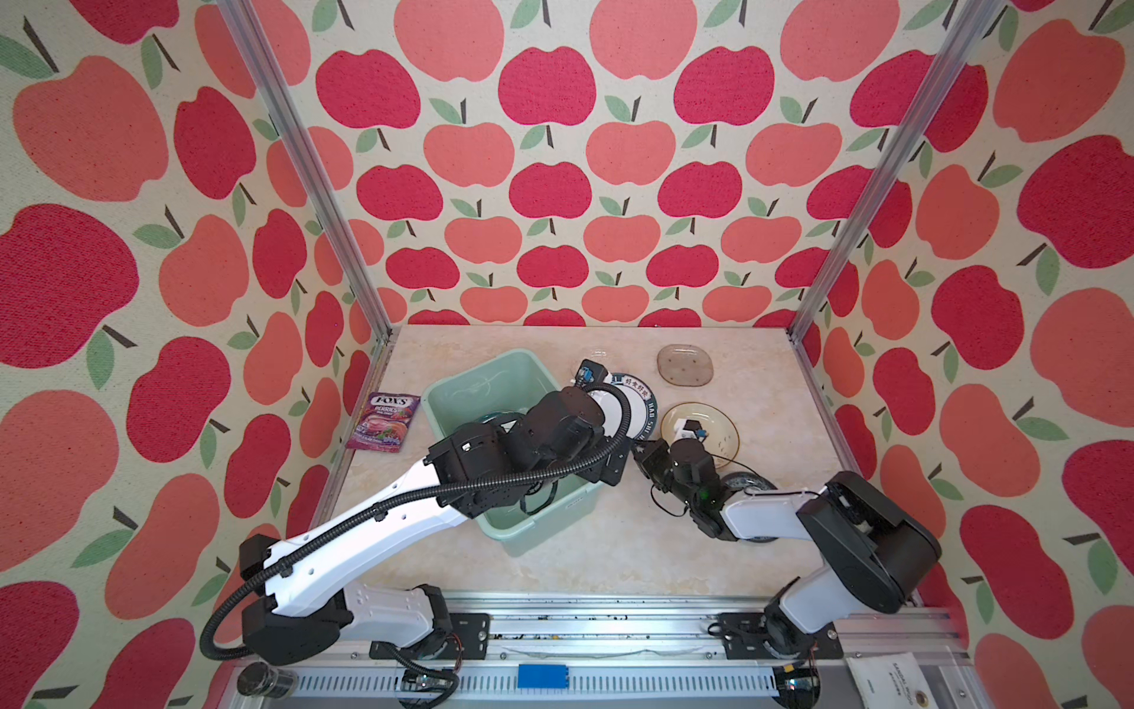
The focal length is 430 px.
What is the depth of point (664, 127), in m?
0.878
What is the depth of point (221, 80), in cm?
69.0
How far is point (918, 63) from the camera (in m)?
0.773
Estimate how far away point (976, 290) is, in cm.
71.6
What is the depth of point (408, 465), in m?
0.967
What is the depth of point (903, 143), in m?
0.849
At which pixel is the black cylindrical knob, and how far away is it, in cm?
(257, 677), 63.4 cm
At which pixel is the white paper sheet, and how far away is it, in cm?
(884, 680), 70.0 cm
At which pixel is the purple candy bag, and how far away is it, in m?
(382, 423), 1.003 m
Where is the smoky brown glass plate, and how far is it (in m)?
(680, 364), 1.157 m
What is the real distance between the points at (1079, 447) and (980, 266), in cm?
30.4
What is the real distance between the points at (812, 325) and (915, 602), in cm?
69.3
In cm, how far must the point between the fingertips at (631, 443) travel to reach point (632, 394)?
10.6
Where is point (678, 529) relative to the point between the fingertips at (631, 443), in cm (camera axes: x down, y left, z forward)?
16.8, -9.0, -4.1
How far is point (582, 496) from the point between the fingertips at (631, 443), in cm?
22.7
